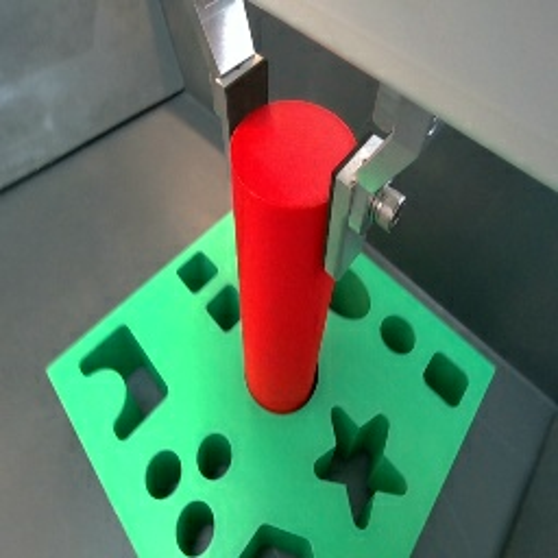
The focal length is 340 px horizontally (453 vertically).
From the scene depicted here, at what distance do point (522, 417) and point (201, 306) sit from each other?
269mm

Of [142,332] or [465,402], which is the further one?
[142,332]

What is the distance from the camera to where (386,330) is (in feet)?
0.90

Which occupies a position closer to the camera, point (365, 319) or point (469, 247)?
point (365, 319)

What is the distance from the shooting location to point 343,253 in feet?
0.42

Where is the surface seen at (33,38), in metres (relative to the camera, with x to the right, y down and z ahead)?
(-0.297, -0.225, 0.420)

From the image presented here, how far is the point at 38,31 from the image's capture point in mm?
423

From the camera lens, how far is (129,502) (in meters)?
0.20

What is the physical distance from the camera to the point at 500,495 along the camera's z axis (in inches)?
9.73

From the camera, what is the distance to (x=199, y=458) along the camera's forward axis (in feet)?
0.71

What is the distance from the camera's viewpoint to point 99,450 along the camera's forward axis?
0.21 metres

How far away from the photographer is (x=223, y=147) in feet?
1.48

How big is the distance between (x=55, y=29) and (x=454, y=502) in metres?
0.58

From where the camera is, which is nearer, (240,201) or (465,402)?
(240,201)

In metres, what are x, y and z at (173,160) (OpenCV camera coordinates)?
(-0.128, -0.115, 0.437)

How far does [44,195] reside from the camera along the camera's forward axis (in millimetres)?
401

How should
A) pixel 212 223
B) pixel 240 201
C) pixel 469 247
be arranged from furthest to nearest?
1. pixel 212 223
2. pixel 469 247
3. pixel 240 201

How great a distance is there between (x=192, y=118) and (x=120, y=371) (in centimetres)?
30.8

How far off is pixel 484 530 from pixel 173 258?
1.040ft

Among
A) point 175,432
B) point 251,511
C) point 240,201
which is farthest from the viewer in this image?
point 175,432

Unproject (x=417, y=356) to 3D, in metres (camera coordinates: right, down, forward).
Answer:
(0.105, 0.042, 0.247)

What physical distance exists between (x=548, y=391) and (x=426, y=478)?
0.521ft

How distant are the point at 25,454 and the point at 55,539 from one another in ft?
0.19
